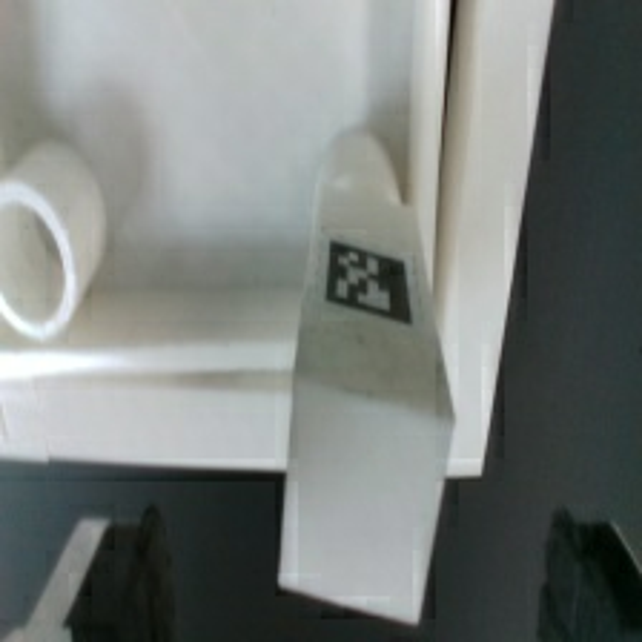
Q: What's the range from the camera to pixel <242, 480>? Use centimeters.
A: 21.9
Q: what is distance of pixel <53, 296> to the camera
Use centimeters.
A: 17.4
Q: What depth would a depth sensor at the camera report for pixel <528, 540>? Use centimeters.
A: 22.8
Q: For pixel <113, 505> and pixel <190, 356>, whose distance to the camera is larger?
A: pixel <113, 505>
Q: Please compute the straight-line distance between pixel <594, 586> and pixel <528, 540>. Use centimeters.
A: 17.1
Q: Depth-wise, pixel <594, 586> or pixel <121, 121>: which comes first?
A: pixel <594, 586>
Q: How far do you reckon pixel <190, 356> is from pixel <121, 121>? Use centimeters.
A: 5.7
